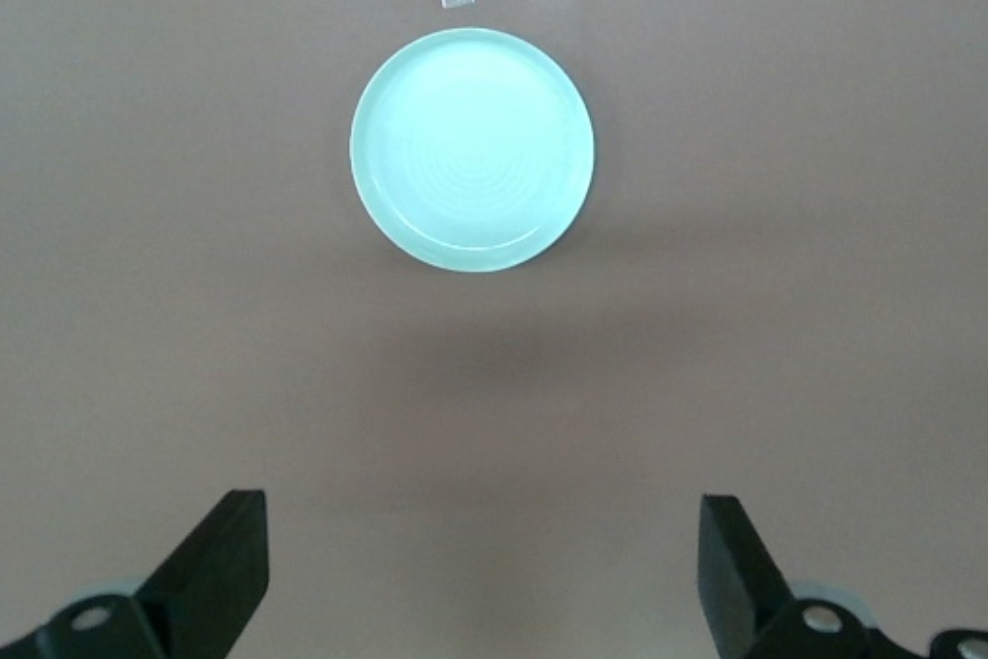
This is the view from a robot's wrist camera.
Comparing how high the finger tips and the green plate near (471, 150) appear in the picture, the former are lower.
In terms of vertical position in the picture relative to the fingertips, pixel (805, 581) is further down.
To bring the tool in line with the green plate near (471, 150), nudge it left.
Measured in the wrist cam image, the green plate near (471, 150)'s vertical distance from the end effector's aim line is 9.1 cm up.
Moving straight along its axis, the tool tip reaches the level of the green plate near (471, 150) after 41.6 cm.
